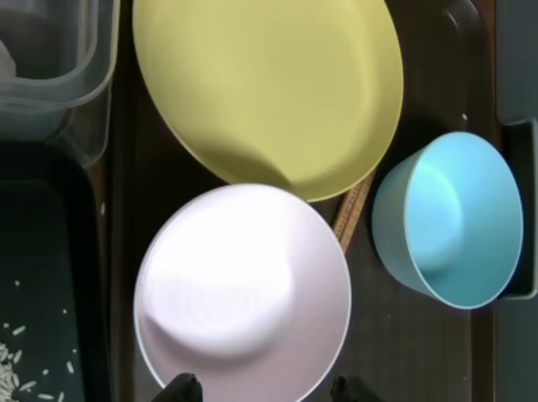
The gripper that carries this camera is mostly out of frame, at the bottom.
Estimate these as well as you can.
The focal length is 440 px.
[request] In this wrist-cam shot, is the white bowl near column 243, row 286 on the left or the right side of the fingers?
[reply] left
[request] From the tips of the fingers, how far forward along the approach axis is the white bowl?
[reply] 16 centimetres
